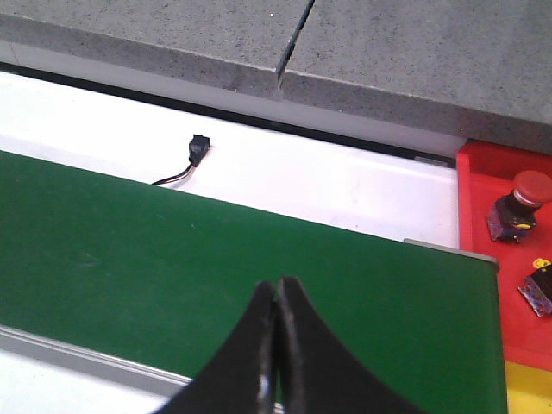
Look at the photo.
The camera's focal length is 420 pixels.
In image terms, the vertical direction the red button at pixel x=528, y=192 must move to reach the yellow tray at pixel x=528, y=389 is down.
The vertical direction in the picture that takes the red tray at pixel x=504, y=250 to the yellow tray at pixel x=528, y=389 is down.
to line up with the gripper, the red tray at pixel x=504, y=250 should go in the frame to the left.
In the image, the sideways direction away from the red button at pixel x=528, y=192 for the gripper is left.
The gripper lines up with the yellow tray at pixel x=528, y=389 by moving to the right.
